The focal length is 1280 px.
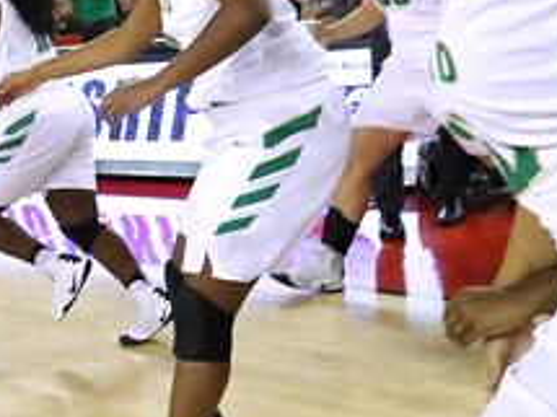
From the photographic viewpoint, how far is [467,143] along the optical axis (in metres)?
1.67

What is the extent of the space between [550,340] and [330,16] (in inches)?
224

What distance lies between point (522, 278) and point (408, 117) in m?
3.25

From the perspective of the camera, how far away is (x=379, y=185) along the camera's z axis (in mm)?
6187

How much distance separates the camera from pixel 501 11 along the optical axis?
1310 millimetres

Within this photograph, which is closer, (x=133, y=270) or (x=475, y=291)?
(x=475, y=291)

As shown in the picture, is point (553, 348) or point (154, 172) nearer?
point (553, 348)

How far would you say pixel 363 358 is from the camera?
442 centimetres

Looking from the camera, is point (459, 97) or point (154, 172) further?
point (154, 172)

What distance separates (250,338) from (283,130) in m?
1.65

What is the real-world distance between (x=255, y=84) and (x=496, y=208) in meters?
3.30

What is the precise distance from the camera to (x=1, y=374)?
484 centimetres

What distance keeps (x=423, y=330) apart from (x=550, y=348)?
10.5 ft

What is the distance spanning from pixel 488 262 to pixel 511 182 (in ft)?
13.1

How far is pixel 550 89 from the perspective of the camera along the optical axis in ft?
4.39

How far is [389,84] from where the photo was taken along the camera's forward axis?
4.99 meters

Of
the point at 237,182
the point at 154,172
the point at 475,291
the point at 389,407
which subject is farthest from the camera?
the point at 154,172

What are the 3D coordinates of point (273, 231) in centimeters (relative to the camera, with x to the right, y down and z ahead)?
(-1, 6, 326)

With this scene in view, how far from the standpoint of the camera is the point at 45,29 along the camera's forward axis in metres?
5.39

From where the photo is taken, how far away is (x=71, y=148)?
5280 millimetres

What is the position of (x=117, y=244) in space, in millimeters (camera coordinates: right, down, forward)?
(-636, 142, 5092)

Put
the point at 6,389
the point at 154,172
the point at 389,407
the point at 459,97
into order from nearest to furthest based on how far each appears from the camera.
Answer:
the point at 459,97 < the point at 389,407 < the point at 6,389 < the point at 154,172

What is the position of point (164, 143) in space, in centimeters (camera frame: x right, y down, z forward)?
(-74, -42, 835)
